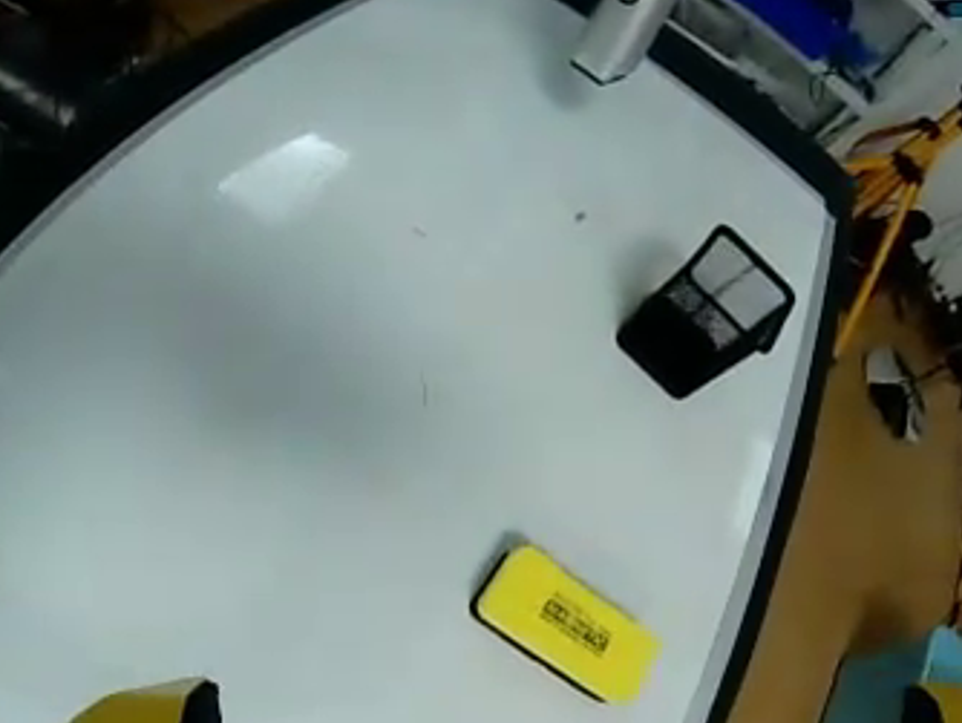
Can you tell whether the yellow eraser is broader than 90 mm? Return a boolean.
false
